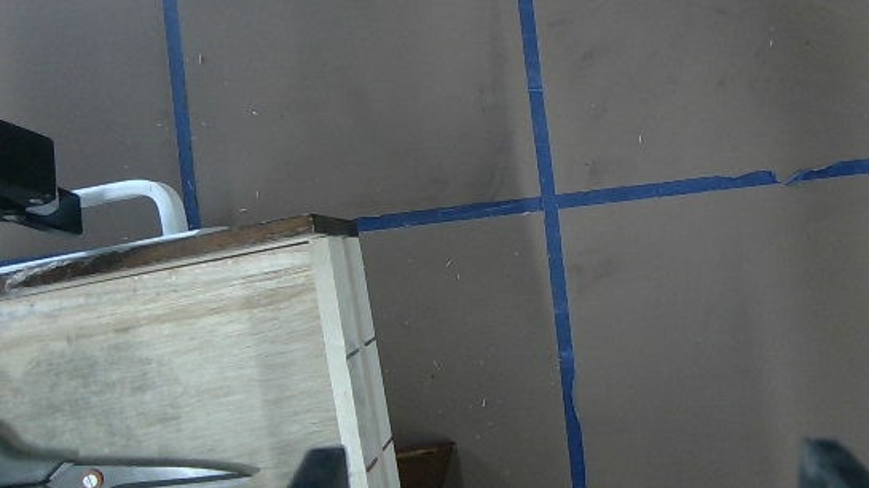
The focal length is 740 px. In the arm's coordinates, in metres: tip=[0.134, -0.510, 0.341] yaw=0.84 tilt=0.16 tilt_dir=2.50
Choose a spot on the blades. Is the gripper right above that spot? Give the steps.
Blades: pixel (96, 474)
Spot straight below the gripper: (545, 309)
Error right in the image ≈ -0.228 m
Error up in the image ≈ -0.066 m
Image right, in the arm's axes = (cos(yaw), sin(yaw)) = (cos(0.84), sin(0.84)) = (0.667, 0.745)
Image up, in the arm's axes = (-sin(yaw), cos(yaw)) = (-0.745, 0.667)
Move = error right · image right + error up · image up = -0.228 · (0.667, 0.745) + (-0.066) · (-0.745, 0.667) = (-0.103, -0.214) m
Target = tip + move = (0.134, -0.510) + (-0.103, -0.214) = (0.031, -0.724) m
Length of the move = √((-0.103)² + (-0.214)²) = 0.237 m
Lined up (within 0.02 m)? 0.237 ≥ 0.02, so no
